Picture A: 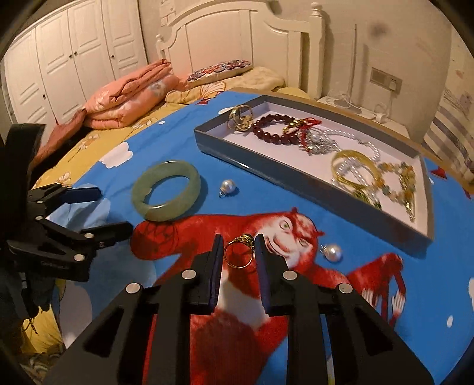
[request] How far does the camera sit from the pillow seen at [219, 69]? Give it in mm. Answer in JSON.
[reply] {"estimate_mm": 771}
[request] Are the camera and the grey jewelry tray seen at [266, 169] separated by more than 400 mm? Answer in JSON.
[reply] {"estimate": false}
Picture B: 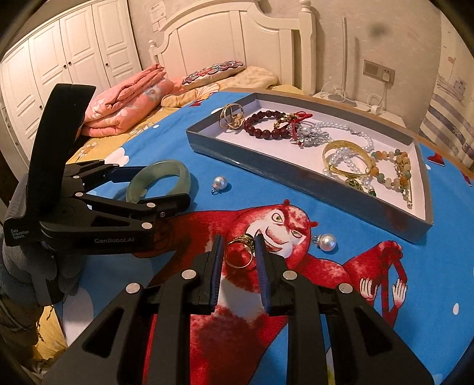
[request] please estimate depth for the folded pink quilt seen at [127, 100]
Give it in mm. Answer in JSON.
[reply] {"estimate_mm": 787}
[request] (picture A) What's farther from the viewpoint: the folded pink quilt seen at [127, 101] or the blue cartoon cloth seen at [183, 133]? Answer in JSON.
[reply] {"estimate": "folded pink quilt"}
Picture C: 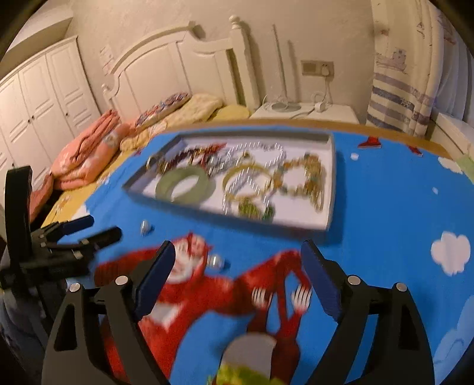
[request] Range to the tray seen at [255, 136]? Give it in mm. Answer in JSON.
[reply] {"estimate_mm": 294}
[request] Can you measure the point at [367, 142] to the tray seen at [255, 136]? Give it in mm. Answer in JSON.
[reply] {"estimate_mm": 201}
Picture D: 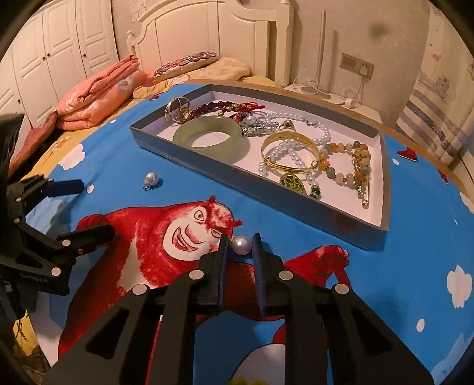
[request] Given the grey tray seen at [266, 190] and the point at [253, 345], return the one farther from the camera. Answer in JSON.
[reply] {"estimate": "grey tray seen at [266, 190]"}
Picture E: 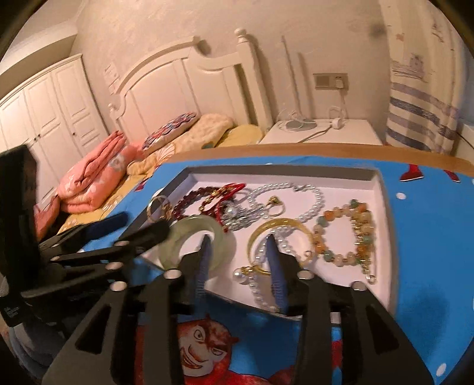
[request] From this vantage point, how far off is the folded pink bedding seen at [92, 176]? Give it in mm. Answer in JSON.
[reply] {"estimate_mm": 787}
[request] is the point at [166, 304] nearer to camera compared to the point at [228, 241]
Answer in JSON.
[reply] {"estimate": true}
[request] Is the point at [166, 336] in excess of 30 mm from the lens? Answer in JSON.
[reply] {"estimate": true}
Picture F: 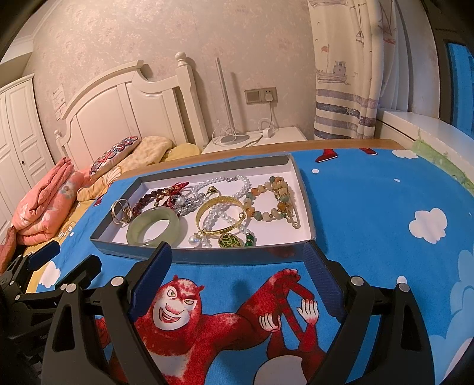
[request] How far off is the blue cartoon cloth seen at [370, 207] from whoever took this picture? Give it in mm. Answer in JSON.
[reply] {"estimate_mm": 191}
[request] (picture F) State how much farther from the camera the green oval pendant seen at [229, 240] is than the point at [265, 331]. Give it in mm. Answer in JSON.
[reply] {"estimate_mm": 74}
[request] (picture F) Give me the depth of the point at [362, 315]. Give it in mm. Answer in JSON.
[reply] {"estimate_mm": 46}
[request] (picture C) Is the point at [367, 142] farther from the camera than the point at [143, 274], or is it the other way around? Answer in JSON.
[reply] {"estimate": "point at [367, 142]"}
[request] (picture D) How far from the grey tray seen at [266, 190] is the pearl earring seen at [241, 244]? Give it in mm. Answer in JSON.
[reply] {"estimate_mm": 46}
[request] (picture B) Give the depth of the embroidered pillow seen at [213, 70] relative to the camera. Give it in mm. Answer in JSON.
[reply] {"estimate_mm": 780}
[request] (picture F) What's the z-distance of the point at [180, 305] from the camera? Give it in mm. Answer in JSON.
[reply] {"estimate_mm": 142}
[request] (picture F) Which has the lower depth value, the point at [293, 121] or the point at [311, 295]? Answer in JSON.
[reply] {"estimate": "point at [311, 295]"}
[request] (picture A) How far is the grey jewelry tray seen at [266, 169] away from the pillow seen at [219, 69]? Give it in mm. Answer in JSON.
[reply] {"estimate_mm": 865}
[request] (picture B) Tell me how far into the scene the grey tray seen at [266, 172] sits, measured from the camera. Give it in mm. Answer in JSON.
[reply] {"estimate_mm": 179}
